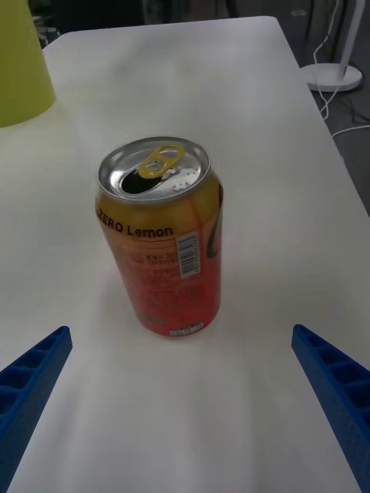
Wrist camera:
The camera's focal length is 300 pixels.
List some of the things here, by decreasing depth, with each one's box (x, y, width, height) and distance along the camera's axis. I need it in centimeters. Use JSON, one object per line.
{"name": "white stand", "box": [301, 0, 64, 92], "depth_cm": 218.7}
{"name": "yellow-green container", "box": [0, 0, 56, 127], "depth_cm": 47.7}

